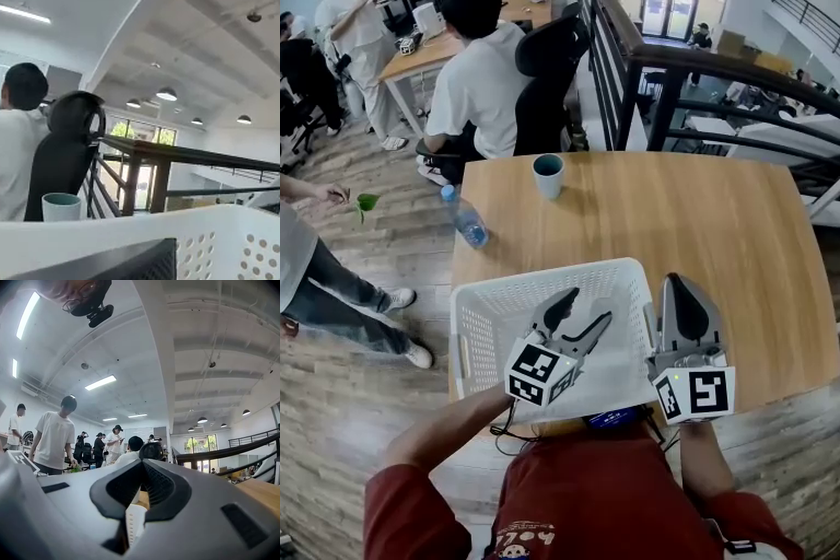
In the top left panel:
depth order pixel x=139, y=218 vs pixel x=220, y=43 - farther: pixel x=220, y=43
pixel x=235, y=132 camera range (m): 6.91
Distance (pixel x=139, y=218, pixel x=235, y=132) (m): 7.76
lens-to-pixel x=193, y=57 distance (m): 4.80
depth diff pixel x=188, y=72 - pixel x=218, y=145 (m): -1.23
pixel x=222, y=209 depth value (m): 0.19
